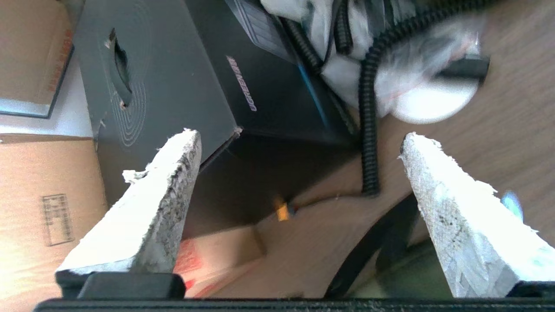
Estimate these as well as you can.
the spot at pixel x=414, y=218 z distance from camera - 36.5 cm.
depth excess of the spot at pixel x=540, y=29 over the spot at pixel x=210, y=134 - 6.1 cm.
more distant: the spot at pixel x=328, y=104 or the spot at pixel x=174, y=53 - The spot at pixel x=328, y=104.
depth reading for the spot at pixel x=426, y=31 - 33.2 cm.
